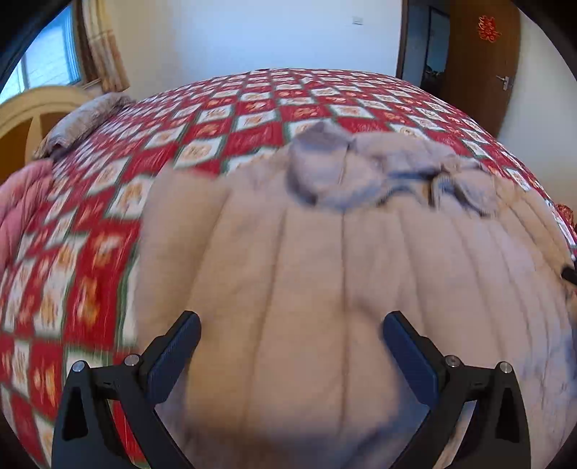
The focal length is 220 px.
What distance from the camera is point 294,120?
351mm

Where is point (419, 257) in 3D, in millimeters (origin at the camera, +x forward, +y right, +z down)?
(127, 83, 6)

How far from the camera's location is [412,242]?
0.444ft

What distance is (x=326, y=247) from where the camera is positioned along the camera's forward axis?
14.1 centimetres

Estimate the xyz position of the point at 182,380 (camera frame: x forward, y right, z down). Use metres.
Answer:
(0.085, -0.053, 0.064)

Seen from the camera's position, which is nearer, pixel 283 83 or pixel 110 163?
pixel 110 163

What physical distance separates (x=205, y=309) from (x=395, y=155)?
235 millimetres

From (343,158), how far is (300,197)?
0.188 ft

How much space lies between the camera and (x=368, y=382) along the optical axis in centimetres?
8.6

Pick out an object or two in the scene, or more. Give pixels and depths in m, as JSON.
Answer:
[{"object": "big beige puffy coat", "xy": [325, 271], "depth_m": 0.129}, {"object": "bed", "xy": [216, 119], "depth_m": 0.397}]

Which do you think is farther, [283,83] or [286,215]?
[283,83]

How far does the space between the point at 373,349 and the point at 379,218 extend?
9.6cm

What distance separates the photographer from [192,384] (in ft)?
0.277

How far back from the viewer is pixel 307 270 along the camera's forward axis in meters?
0.129

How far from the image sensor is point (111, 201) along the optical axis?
0.247 metres

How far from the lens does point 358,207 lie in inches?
6.85

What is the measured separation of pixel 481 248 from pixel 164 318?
22.4 cm
